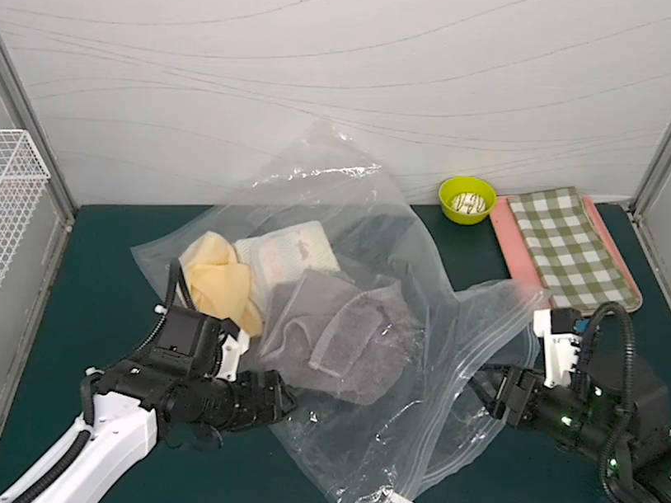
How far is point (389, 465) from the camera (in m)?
0.815
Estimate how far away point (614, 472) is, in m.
0.585
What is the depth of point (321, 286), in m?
0.987
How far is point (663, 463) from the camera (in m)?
0.578
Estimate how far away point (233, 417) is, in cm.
73.3
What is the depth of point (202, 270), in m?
1.097
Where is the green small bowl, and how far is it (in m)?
(465, 199), 1.214 m
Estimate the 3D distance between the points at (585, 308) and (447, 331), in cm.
43.1
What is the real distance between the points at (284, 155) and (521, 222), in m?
0.492
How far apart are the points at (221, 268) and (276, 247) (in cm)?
10.8
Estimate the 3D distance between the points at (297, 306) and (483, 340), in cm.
33.8
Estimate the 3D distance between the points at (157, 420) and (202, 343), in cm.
12.3
